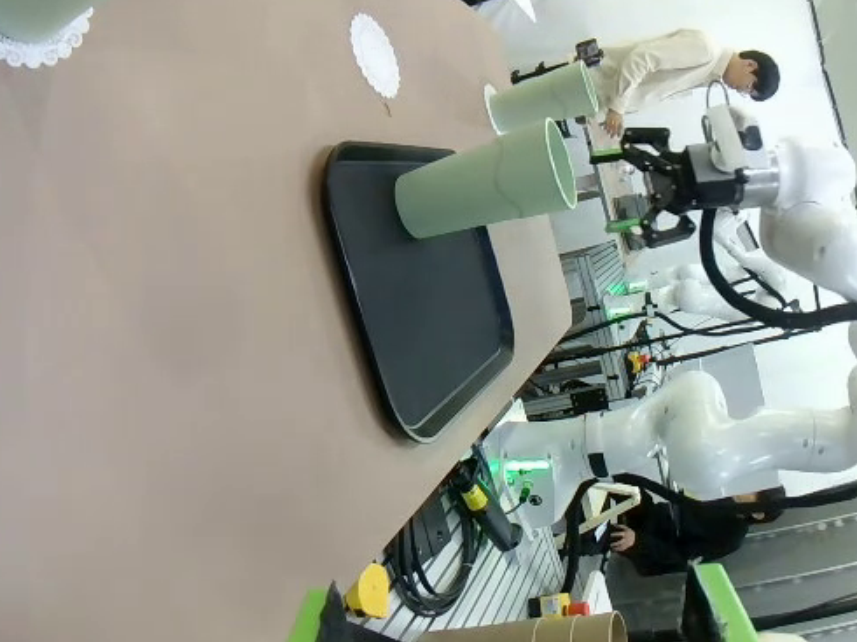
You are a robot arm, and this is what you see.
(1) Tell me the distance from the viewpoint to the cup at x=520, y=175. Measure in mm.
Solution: 518 millimetres.
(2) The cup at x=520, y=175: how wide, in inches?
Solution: 2.7 inches.
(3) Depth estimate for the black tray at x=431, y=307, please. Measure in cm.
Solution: 61.8 centimetres.
